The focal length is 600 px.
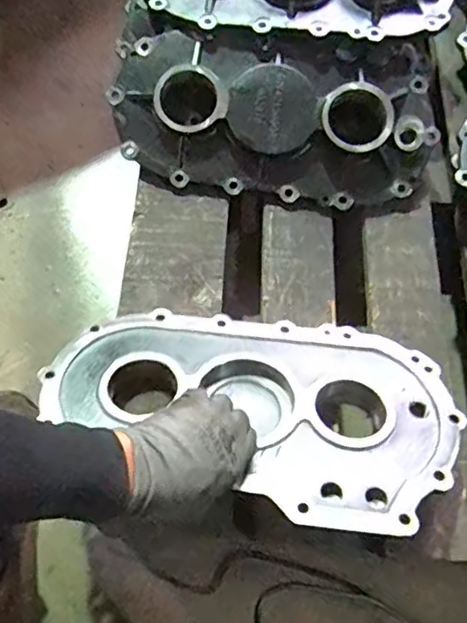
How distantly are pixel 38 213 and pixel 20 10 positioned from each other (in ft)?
1.481

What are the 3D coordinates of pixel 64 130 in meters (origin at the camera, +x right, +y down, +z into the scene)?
(-0.291, -0.312, 1.020)

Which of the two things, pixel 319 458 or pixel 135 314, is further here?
pixel 135 314

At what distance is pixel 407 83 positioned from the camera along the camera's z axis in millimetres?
764

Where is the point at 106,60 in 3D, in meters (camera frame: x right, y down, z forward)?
(-0.216, -0.427, 1.004)

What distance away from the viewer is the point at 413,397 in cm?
61.8

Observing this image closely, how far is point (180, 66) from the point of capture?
75.4 cm

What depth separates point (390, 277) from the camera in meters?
0.734

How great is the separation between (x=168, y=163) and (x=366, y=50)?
0.286 m

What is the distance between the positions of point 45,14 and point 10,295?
0.590m

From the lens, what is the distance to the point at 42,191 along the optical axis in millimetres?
938

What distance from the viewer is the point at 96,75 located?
1011mm

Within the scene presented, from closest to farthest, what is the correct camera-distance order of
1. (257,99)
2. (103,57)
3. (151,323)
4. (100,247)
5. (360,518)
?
(360,518), (151,323), (257,99), (100,247), (103,57)

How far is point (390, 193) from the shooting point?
0.763 metres

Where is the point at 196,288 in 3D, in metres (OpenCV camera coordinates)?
(-0.044, -0.028, 0.720)

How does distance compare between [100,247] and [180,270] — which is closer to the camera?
[180,270]

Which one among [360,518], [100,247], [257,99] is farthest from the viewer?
[100,247]

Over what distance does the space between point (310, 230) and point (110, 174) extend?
362 millimetres

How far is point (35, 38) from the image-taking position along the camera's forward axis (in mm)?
1092

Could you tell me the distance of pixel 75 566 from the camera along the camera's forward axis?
706 mm

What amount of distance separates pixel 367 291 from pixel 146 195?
304 mm
